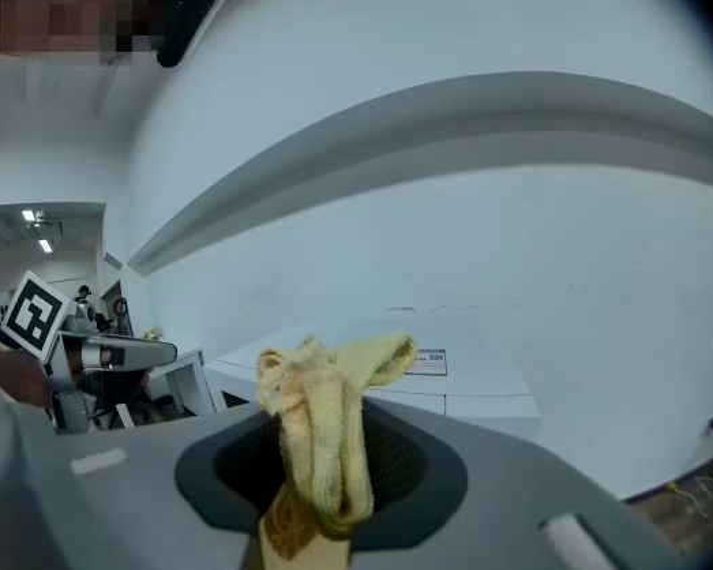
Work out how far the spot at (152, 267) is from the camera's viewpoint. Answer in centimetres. Maybe 125.9 cm.
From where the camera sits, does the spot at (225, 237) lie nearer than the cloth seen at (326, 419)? no
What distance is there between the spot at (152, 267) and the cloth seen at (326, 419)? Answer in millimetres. About 2105 mm.
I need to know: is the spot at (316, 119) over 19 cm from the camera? yes
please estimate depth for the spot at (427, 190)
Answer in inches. Around 20.7 in.
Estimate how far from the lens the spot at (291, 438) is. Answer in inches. Close to 2.8 in.
